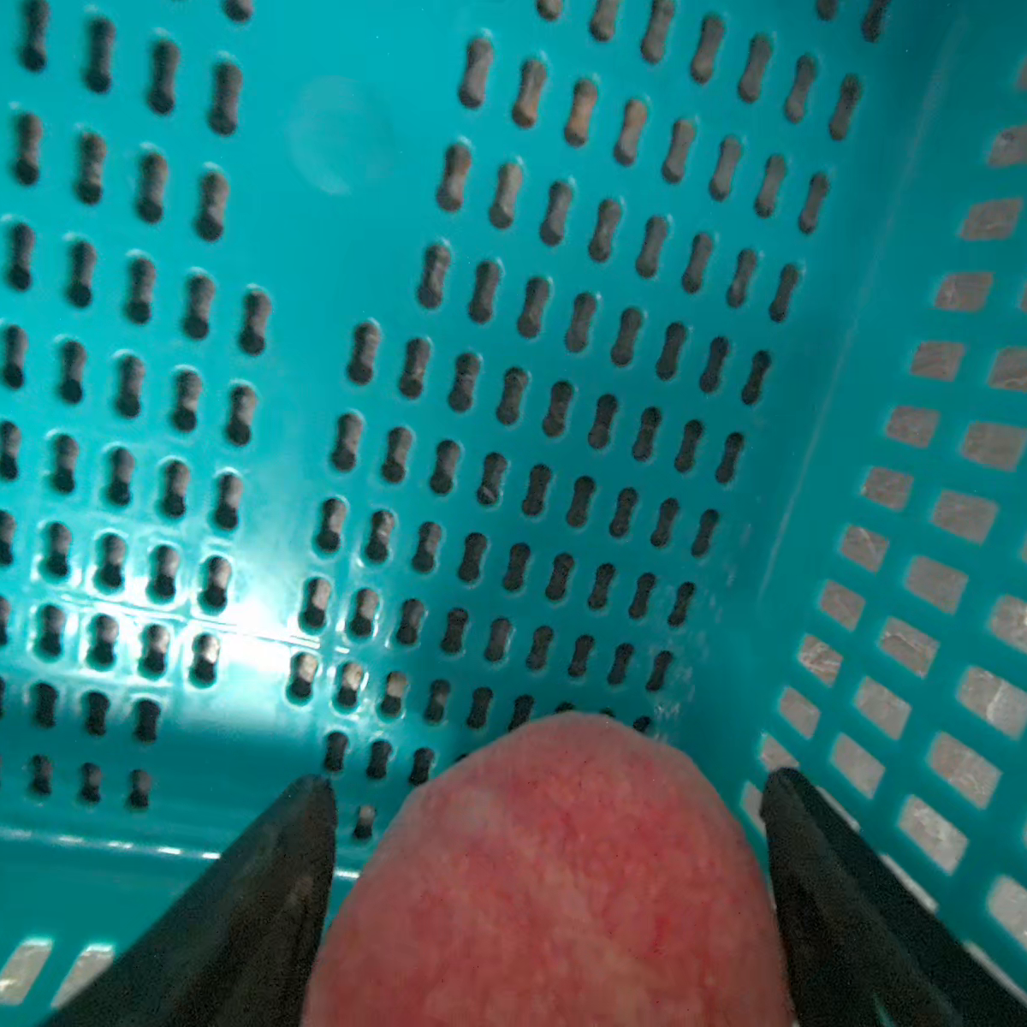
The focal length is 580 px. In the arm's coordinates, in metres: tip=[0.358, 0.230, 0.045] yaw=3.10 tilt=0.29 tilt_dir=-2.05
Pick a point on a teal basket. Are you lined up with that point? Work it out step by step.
Teal basket: pixel (349, 382)
Going straight down, the gripper lands at: (531, 716)
Error right in the picture ≈ -0.034 m
Error up in the picture ≈ 0.067 m
Picture right, in the arm's axes = (cos(yaw), sin(yaw)) = (cos(3.10), sin(3.10)) = (-0.999, 0.042)
Picture up, in the arm's axes = (-sin(yaw), cos(yaw)) = (-0.042, -0.999)
Move = error right * picture right + error up * picture up = -0.034 * (-0.999, 0.042) + 0.067 * (-0.042, -0.999) = (0.031, -0.068) m
New position = tip + move = (0.358, 0.230) + (0.031, -0.068) = (0.389, 0.162) m
Distance to move = sqrt(0.031^2 + (-0.068)^2) = 0.075 m
Lined up (within 0.02 m)? 0.075 >= 0.02, so no
